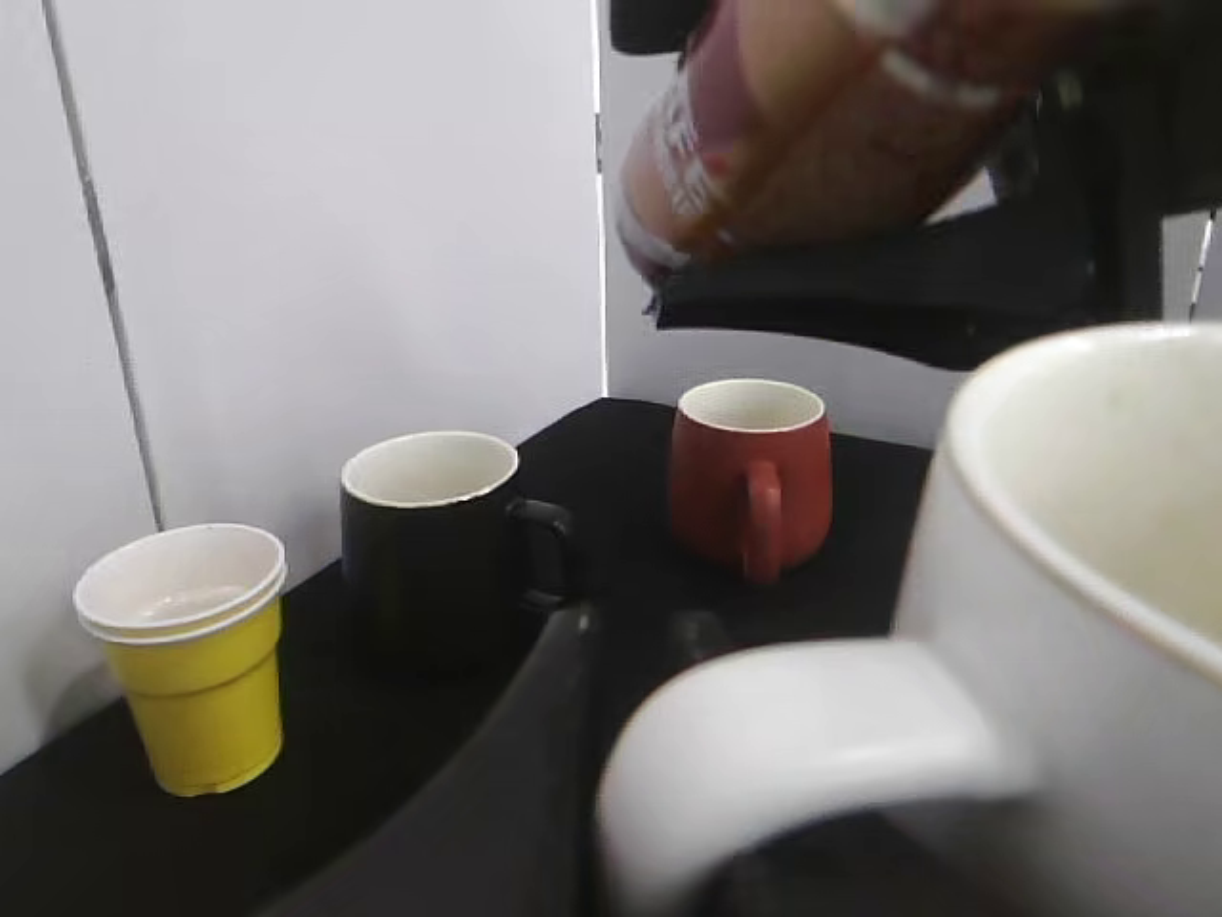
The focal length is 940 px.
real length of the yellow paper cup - 4.0 inches
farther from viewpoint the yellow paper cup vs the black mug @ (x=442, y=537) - The black mug
